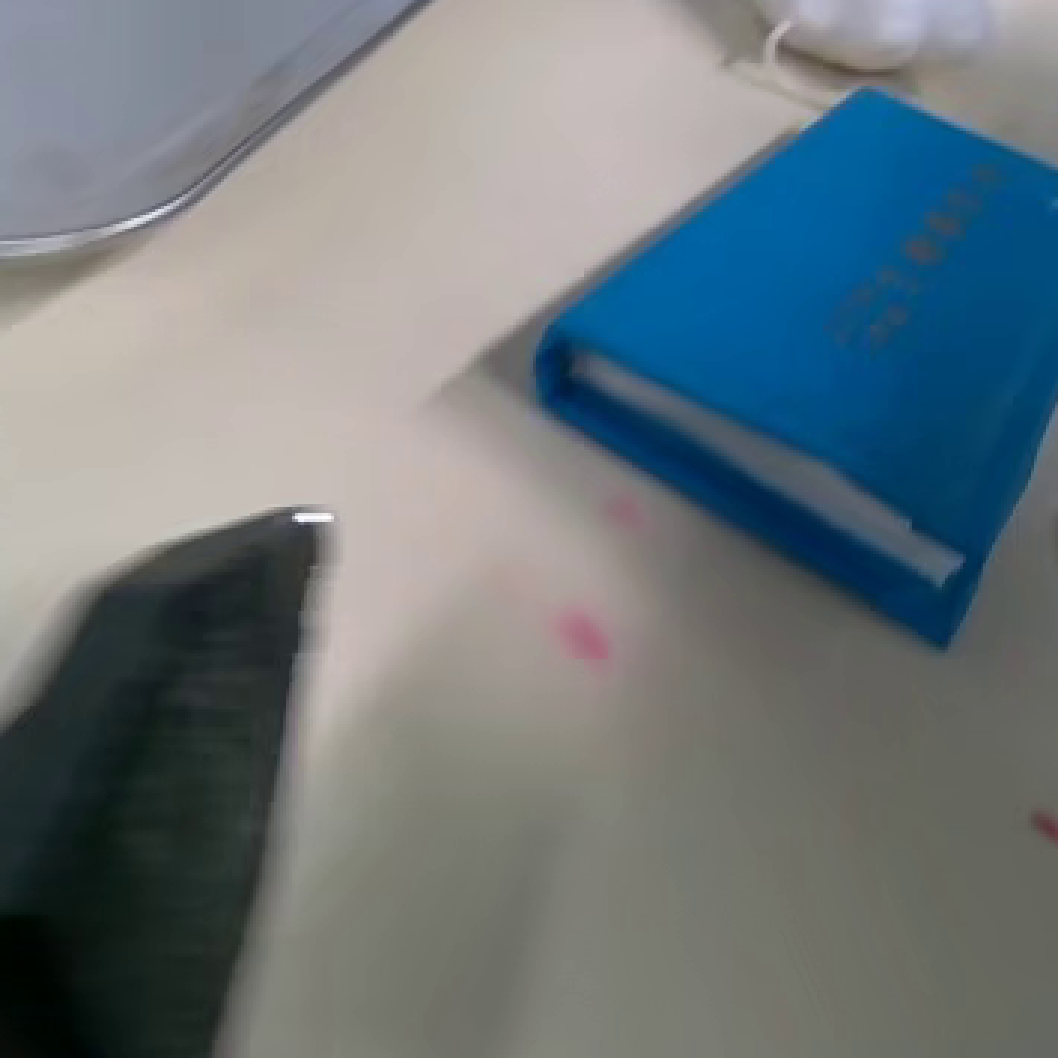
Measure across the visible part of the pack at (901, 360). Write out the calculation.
True size ≈ 8.3 cm
Opposite edges: (656, 241), (1044, 430)
Apparent size = √((1044 - 656)² + (430 - 241)²) = 432 px
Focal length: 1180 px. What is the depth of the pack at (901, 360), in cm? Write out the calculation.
Distance = focal length · true size / apparent size = 1180 · 8.3 / 432 = 22.7 cm
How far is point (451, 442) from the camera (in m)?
0.209
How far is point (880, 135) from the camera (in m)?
0.303
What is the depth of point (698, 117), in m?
0.333
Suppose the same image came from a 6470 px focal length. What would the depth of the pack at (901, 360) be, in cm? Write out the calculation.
Distance = focal length · true size / apparent size = 6470 · 8.3 / 432 = 124.3 cm
